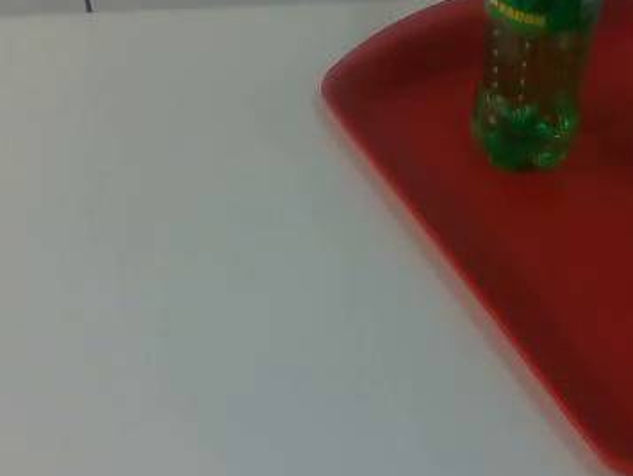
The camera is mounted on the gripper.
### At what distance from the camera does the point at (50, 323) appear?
approximately 55.3 cm

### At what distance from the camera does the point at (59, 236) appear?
approximately 60.2 cm

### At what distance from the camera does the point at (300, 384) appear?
approximately 52.1 cm

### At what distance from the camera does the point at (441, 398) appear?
approximately 51.3 cm

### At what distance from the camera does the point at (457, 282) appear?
approximately 57.1 cm

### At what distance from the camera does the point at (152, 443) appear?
approximately 49.7 cm

